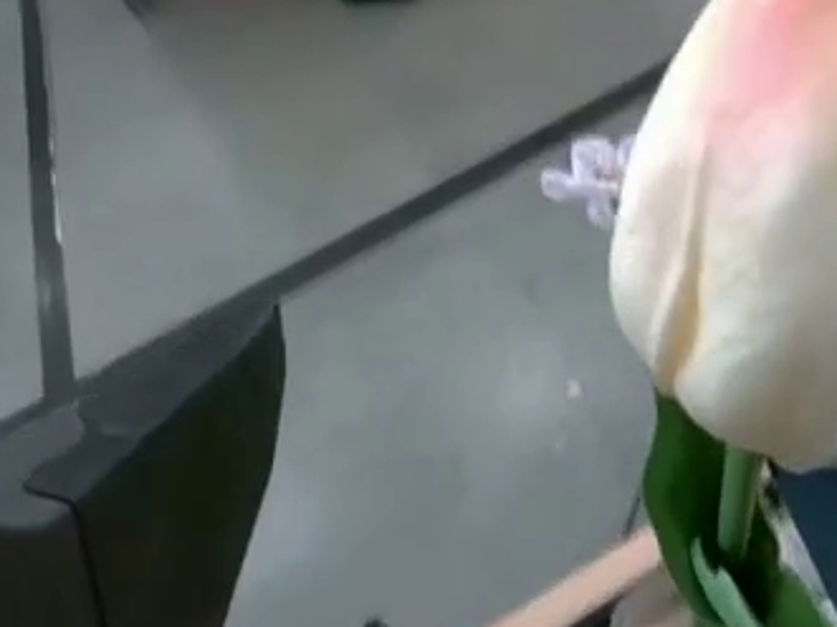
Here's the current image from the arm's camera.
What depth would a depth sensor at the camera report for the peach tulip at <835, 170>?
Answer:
Somewhere near 6.0 cm.
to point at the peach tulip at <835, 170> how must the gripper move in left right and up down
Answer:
Correction is 1.9 cm right and 3.6 cm up.
